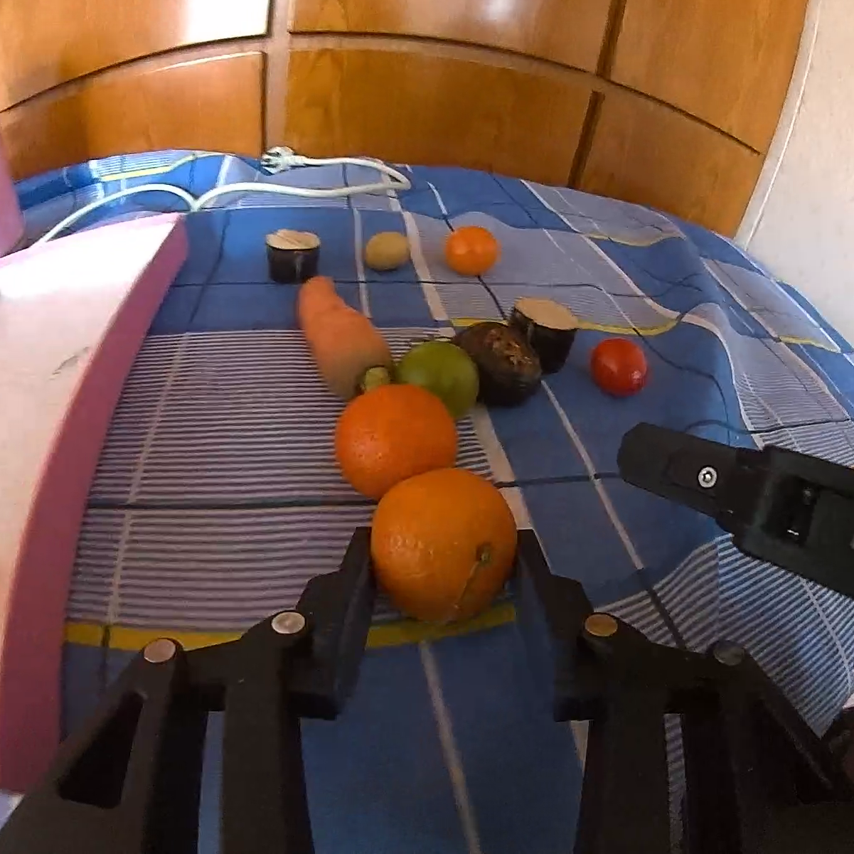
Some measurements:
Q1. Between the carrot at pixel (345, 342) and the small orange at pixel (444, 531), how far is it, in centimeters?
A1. approx. 9.4 cm

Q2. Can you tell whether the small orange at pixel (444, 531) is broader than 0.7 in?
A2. yes

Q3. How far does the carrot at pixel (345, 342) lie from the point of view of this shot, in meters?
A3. approx. 0.164 m

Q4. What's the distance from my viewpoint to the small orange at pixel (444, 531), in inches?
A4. approx. 3.9 in

